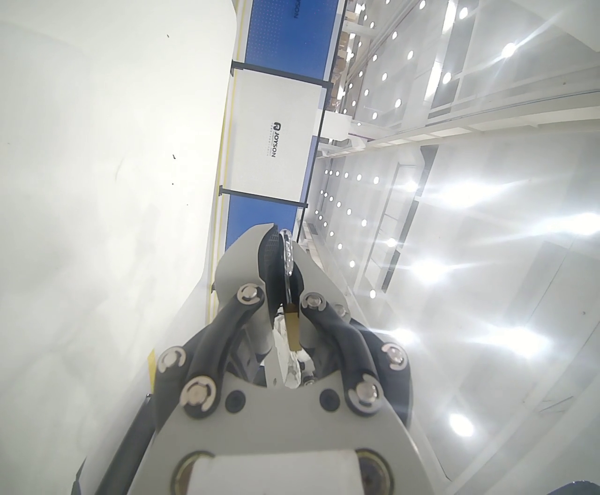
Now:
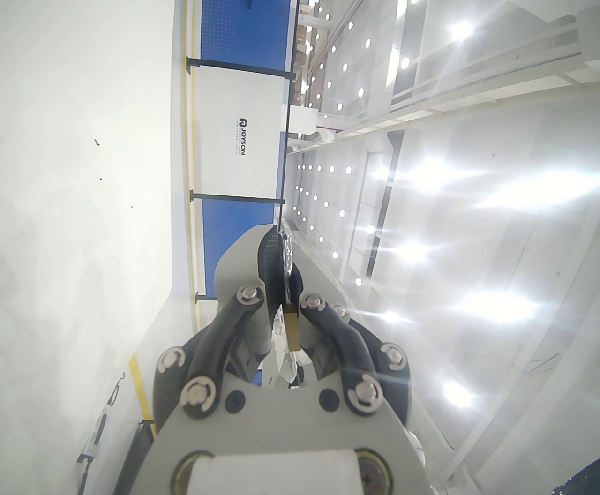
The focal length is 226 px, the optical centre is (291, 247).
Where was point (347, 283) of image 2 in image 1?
[360, 294]
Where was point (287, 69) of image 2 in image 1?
[325, 78]
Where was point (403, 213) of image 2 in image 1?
[428, 230]
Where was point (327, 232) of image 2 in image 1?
[347, 240]
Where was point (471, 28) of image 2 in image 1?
[519, 49]
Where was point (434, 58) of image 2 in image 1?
[477, 76]
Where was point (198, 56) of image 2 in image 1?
[242, 60]
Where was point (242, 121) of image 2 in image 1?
[276, 124]
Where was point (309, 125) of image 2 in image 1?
[341, 132]
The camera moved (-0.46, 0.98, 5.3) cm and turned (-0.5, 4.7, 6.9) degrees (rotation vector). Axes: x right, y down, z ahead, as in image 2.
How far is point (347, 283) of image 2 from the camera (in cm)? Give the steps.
In image 1: (360, 294)
Lens distortion: small
With the camera's turn undone = (360, 294) rotated by (0.5, -4.7, -6.9) degrees = (345, 284)
Parallax in x = 345 - 347 = -2 px, too small to triangulate
Estimated depth: about 596.0 cm
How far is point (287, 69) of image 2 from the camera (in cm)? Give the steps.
In image 1: (325, 78)
Lens distortion: too large to triangulate
Estimated depth: about 240.4 cm
